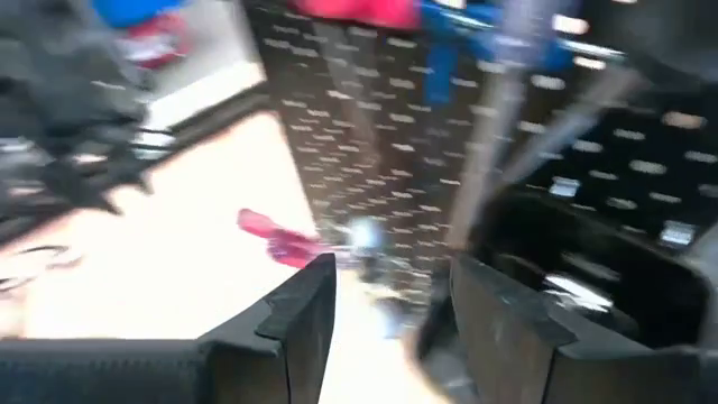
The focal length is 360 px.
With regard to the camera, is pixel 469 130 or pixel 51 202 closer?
pixel 469 130

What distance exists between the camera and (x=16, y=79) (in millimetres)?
331

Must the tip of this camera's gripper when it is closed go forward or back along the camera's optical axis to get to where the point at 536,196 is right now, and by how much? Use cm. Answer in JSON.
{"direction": "forward", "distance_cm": 8.1}

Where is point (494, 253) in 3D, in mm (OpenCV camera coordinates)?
(80, 29, 217)

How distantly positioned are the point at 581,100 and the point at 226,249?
491 mm

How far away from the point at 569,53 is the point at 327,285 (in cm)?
11.0

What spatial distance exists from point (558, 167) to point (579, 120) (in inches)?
1.17

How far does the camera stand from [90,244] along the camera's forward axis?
0.564m

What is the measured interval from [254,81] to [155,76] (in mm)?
2054

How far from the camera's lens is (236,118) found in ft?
2.308

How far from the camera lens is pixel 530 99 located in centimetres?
16.7

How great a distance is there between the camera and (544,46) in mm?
114

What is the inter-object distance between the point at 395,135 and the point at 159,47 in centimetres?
270.7

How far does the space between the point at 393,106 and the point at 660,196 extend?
143 mm

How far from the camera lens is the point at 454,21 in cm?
15.0

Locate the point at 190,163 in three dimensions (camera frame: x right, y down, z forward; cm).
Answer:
(-30.8, -7.4, 65.1)

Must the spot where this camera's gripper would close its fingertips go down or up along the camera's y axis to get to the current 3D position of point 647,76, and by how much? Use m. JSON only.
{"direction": "up", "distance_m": 0.054}

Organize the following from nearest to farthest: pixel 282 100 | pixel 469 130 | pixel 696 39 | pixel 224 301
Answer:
pixel 696 39
pixel 469 130
pixel 282 100
pixel 224 301

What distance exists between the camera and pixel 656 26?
9.5cm

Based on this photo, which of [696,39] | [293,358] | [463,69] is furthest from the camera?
[463,69]

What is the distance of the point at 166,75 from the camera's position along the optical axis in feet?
7.785

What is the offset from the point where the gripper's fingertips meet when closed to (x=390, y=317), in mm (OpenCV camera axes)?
(9, 53, 121)

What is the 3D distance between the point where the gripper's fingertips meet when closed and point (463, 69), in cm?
11.6

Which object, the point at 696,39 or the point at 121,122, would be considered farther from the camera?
the point at 121,122

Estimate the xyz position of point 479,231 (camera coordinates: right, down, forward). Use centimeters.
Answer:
(5.9, 1.4, 17.9)

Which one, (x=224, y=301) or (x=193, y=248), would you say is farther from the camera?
(x=193, y=248)

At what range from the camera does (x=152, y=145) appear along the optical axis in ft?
2.146
